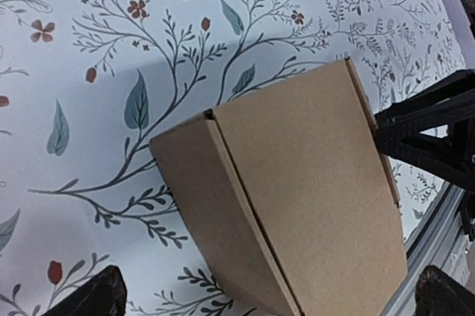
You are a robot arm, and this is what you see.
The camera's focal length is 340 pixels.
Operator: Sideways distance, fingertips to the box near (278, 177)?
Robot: Compared with the fingertips, the box sits off to the side by 3 millimetres right.
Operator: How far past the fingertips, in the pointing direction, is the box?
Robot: The forward distance from the fingertips along the gripper's axis to the box is 57 millimetres.
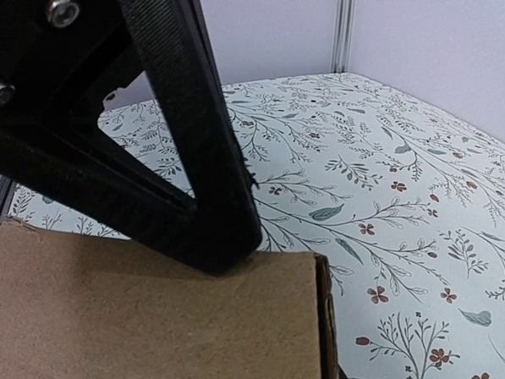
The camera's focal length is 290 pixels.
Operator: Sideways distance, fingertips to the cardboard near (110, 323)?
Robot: Compared with the fingertips, the cardboard sits off to the side by 37 millimetres left.
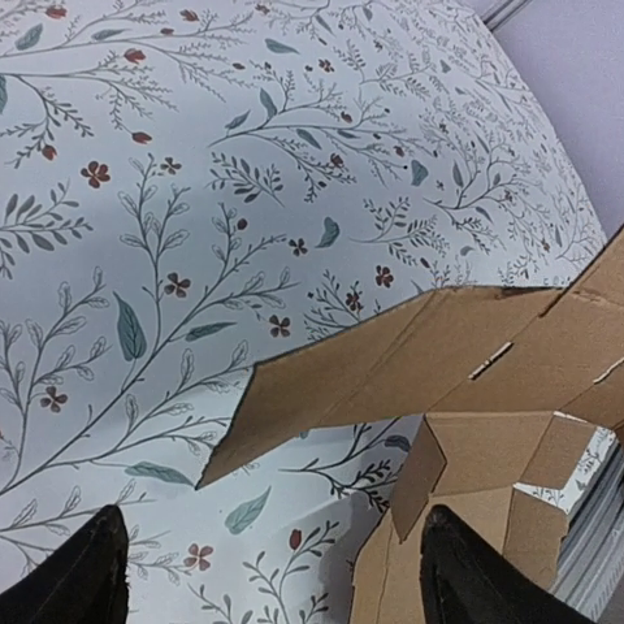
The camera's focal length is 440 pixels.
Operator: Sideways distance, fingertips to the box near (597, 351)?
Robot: Compared with the fingertips, the box near (597, 351) sits off to the side by 153 millimetres right.
